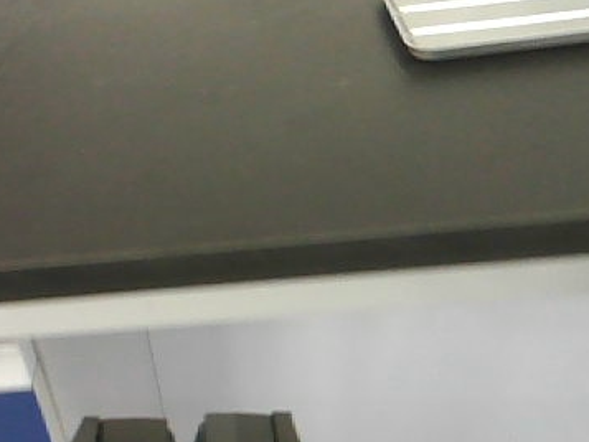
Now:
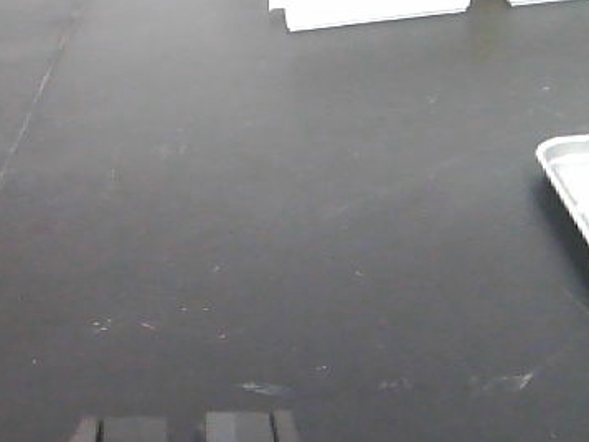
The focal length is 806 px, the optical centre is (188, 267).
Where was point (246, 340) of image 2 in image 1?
[187, 80]
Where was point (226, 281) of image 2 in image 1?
[177, 58]
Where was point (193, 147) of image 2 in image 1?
[160, 1]
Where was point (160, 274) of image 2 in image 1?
[136, 58]
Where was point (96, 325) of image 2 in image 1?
[95, 81]
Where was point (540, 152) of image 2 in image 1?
out of view
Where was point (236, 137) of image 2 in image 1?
out of view
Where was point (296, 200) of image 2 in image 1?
[226, 21]
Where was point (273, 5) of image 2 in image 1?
out of view
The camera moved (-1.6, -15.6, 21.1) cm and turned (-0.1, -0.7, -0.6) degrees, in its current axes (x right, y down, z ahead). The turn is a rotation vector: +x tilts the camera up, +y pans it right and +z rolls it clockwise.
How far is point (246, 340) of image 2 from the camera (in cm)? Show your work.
In image 1: (187, 80)
Lens distortion: small
Without the rotation = (187, 80) rotated by (0.1, 0.7, 0.6) degrees = (199, 79)
Parallax in y = 79 - 340 = -261 px
Pixels from centre = 79 - 267 = -188 px
Depth = (focal length · move down - pixels from centre · move ahead) / parallax = (806 · (-15.6) - (-188) · 21.1) / (-261) = (-12573.6 - (-3966.8)) / (-261) = -8606.8 / (-261) = 33.0 cm
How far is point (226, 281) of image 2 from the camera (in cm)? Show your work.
In image 1: (177, 58)
Lens distortion: small
Without the rotation = (177, 58) rotated by (0.1, 0.7, 0.6) degrees = (189, 56)
Parallax in y = 56 - 281 = -225 px
Pixels from centre = 56 - 267 = -211 px
Depth = (focal length · move down - pixels from centre · move ahead) / parallax = (806 · (-15.6) - (-211) · 21.1) / (-225) = (-12573.6 - (-4452.1)) / (-225) = -8121.5 / (-225) = 36.1 cm
